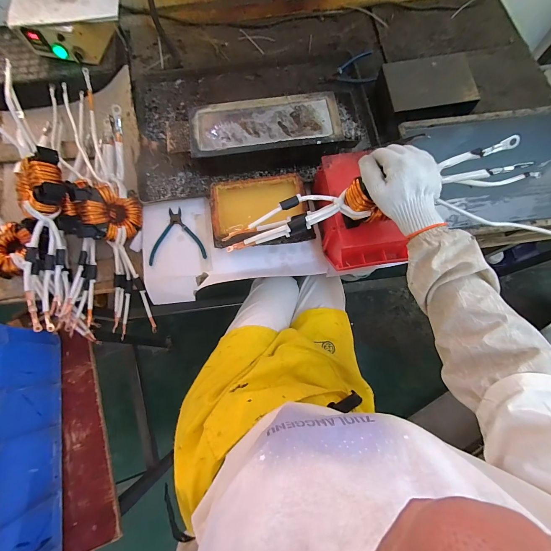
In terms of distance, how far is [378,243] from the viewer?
526 millimetres

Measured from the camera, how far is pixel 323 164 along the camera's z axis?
0.57m

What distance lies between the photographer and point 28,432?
0.58 m

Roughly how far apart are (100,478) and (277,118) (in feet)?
2.95

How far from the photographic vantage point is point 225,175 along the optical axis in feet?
2.26

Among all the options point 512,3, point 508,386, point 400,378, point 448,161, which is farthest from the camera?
point 400,378

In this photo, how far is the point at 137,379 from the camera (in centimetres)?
92.2

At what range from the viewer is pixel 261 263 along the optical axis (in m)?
0.62

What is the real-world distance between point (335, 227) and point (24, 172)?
62.3 cm

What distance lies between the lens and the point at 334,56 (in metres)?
0.77

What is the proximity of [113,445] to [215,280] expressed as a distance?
42.28 inches

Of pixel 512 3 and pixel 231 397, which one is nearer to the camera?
pixel 231 397

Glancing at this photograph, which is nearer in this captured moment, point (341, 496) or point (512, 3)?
point (341, 496)

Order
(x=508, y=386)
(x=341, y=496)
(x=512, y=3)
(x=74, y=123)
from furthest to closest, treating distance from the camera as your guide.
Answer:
(x=512, y=3), (x=74, y=123), (x=508, y=386), (x=341, y=496)

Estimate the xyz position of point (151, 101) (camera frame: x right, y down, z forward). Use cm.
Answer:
(-33.7, -47.2, 75.4)

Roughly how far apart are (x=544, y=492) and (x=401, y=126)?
0.69m

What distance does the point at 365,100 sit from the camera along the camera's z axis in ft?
2.40

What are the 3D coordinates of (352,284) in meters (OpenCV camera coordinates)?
(0.356, 0.040, 1.294)

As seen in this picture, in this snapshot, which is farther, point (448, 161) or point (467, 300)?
point (448, 161)

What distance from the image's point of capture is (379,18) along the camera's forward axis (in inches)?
33.71

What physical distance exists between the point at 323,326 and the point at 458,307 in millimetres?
294

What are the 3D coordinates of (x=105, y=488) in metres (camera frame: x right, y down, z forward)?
(-0.375, 0.469, 0.612)

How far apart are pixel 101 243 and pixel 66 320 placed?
184mm
